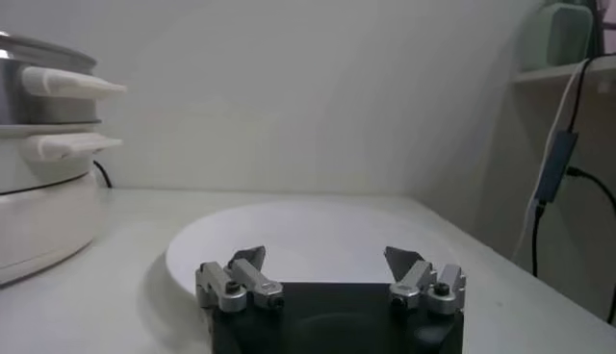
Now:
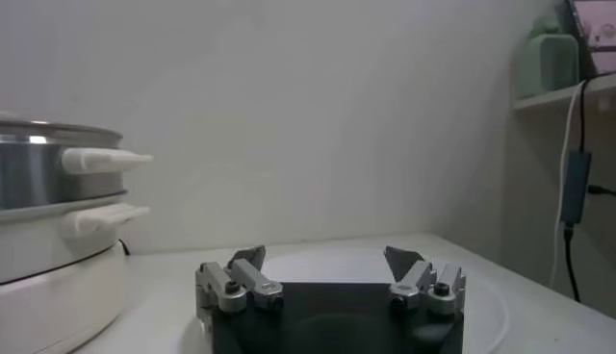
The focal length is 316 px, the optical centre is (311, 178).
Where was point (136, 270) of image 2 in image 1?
[112, 203]
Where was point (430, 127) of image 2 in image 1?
[425, 90]
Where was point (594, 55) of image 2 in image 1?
[606, 32]
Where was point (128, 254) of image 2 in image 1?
[108, 183]
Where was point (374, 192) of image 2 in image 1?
[360, 151]
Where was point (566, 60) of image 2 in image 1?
[576, 34]
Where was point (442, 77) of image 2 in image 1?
[445, 38]
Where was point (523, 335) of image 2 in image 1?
[472, 297]
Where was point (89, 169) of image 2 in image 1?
[53, 92]
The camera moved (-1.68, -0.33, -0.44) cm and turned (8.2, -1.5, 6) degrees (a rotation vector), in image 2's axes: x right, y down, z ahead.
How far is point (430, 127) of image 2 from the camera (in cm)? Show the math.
Same point in image 1: (425, 90)
Lens distortion: small
Without the rotation = (425, 90) rotated by (-8.2, 1.5, -6) degrees = (423, 125)
Disparity in x = 423 − 430 = -7 px, too small to triangulate
Depth ≈ 70.9 cm
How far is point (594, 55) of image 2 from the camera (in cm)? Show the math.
Same point in image 1: (606, 32)
Lens distortion: small
Without the rotation = (606, 32) rotated by (-8.2, 1.5, -6) degrees = (589, 52)
Disparity in x = 589 − 594 = -5 px, too small to triangulate
Depth ≈ 62.8 cm
